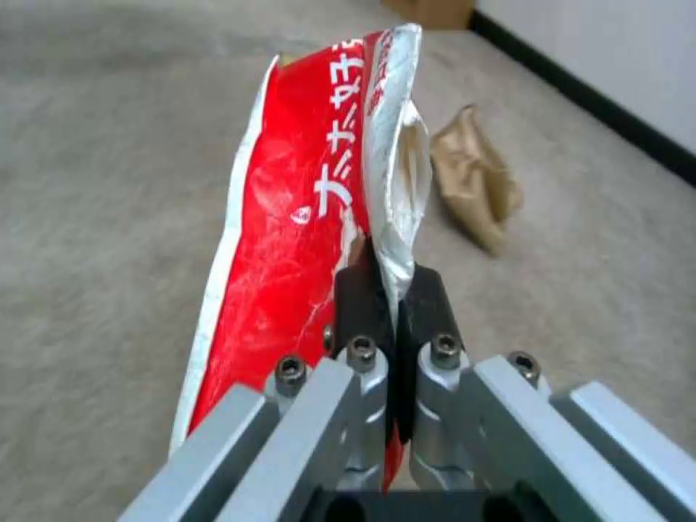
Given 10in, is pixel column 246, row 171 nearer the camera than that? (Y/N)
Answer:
Y.
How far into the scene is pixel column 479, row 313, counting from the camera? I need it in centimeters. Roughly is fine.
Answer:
Close to 33cm.
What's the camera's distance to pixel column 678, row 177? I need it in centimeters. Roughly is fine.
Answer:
86cm or so.
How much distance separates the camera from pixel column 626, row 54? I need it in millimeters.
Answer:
Estimated at 869mm.
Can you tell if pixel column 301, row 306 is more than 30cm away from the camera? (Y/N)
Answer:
N.
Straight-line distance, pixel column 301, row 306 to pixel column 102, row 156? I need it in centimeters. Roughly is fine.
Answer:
The distance is about 25cm.
